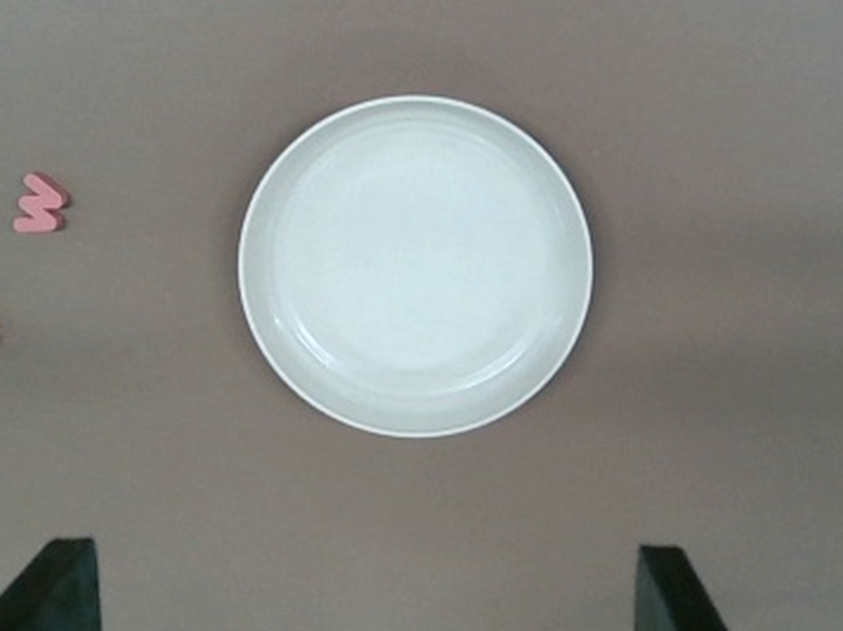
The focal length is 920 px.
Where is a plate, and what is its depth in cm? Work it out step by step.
Position in the image: (419, 268)
Edge pixels: (239, 268), (593, 268)
Size in the image = 593 - 239 = 354 px
Physical size ≈ 19.9 cm
Distance = focal length * physical size / size in the image = 920 * 19.9 / 354 = 51.7 cm
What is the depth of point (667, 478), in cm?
56.5
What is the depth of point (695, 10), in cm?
50.1
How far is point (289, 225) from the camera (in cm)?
52.3
